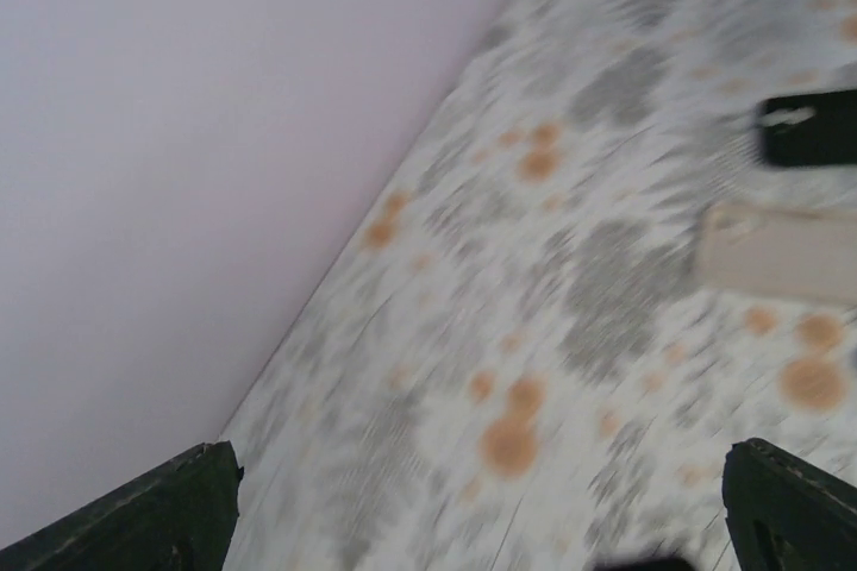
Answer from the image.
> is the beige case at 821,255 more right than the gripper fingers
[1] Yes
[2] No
[1] Yes
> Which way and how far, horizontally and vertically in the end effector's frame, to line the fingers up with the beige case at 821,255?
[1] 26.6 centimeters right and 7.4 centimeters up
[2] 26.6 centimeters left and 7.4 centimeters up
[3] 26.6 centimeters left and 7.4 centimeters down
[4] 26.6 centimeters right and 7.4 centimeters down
[4] 26.6 centimeters right and 7.4 centimeters down
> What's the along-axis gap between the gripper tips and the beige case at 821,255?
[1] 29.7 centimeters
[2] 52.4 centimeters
[1] 29.7 centimeters
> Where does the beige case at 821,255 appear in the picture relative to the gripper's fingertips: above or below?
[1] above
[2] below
[1] above
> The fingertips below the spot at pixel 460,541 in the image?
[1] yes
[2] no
[2] no
